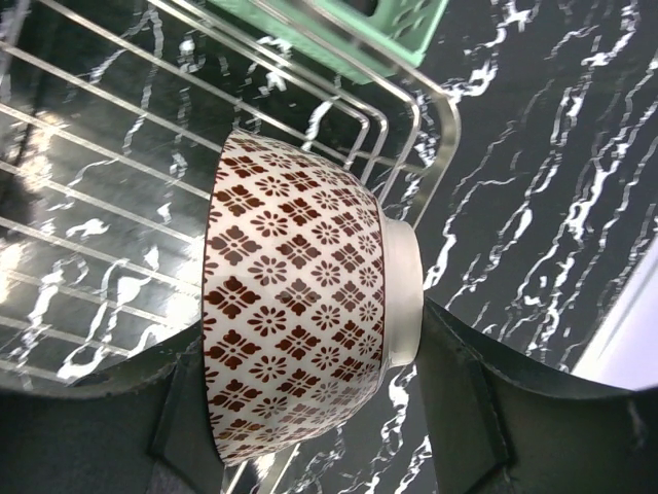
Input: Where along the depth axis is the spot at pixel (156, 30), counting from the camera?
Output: Roughly 0.241m
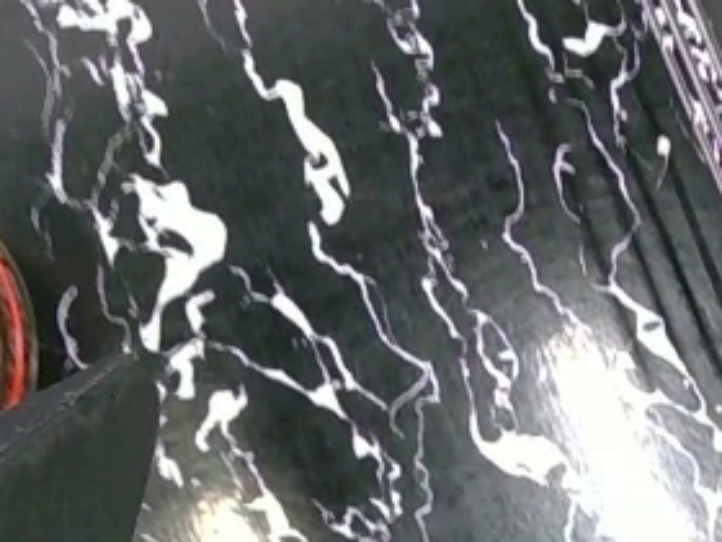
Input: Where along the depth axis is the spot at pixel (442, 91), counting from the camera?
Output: Roughly 0.359m
